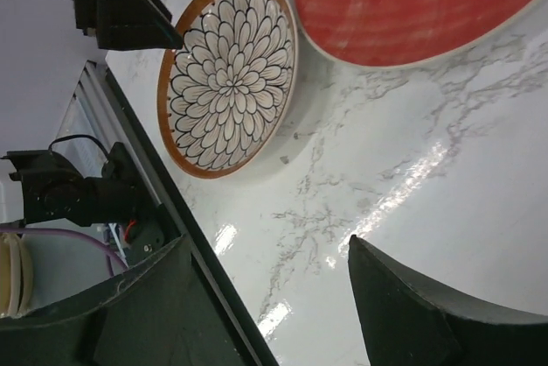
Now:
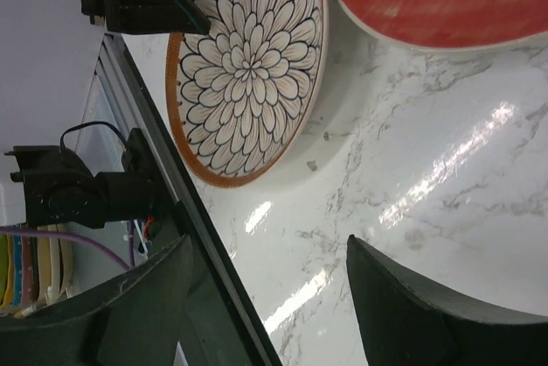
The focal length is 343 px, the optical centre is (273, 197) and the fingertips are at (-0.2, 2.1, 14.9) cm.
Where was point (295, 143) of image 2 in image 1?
[271, 142]
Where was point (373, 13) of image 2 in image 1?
[330, 44]
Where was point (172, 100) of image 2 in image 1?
[163, 111]
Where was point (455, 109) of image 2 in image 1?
[387, 110]
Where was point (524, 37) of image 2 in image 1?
[427, 58]
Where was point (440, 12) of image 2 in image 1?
[374, 45]
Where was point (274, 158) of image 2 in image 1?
[254, 151]
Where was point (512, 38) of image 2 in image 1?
[419, 60]
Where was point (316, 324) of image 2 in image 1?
[290, 289]
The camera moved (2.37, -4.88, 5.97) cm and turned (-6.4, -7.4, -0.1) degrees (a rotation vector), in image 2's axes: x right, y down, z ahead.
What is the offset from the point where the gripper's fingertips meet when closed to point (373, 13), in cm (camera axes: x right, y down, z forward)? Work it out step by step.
Match in image 1: (330, 44)
Lens distortion: small
Without the rotation = (330, 44) rotated by (6.4, 7.4, 0.1) degrees = (382, -10)
Shift in y = -10 - 13 = -23 px
Pixels from centre = -10 - 197 = -207 px
Depth = (focal length × move down - pixels from centre × move ahead) / shift = (343 × (-4.88) - (-207) × 5.97) / (-23) = (-1673.84 - (-1235.79)) / (-23) = -438.05 / (-23) = 19.0 cm
Right of the camera = (x - centre x) × depth / focal length = (373 - 273) × 19.0 / 343 = 5.5 cm
Down from the camera = (y - centre y) × depth / focal length = (13 - 197) × 19.0 / 343 = -10.2 cm
Offset = (right, down, depth) - fingertips = (5.5, -10.2, 19.0) - (-0.2, 2.1, 14.9) = (5.7, -12.3, 4.1) cm
Between the fingers? no
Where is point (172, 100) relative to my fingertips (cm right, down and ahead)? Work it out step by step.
Match in image 1: (163, 111)
Lens distortion: small
Without the rotation = (163, 111) rotated by (6.4, 7.4, 0.1) degrees = (207, 72)
Shift in x = 207 - 172 = 35 px
Pixels from centre = 207 - 273 = -66 px
Depth = (focal length × move right - pixels from centre × move ahead) / shift = (343 × 2.37 - (-66) × 5.97) / 35 = (812.91 - (-394.02)) / 35 = 1206.93 / 35 = 34.5 cm
Right of the camera ≈ -10.3 cm
Down from the camera ≈ -9.9 cm
Offset = (right, down, depth) - fingertips = (-10.3, -9.9, 34.5) - (-0.2, 2.1, 14.9) = (-10.1, -12.0, 19.6) cm
Between the fingers? no
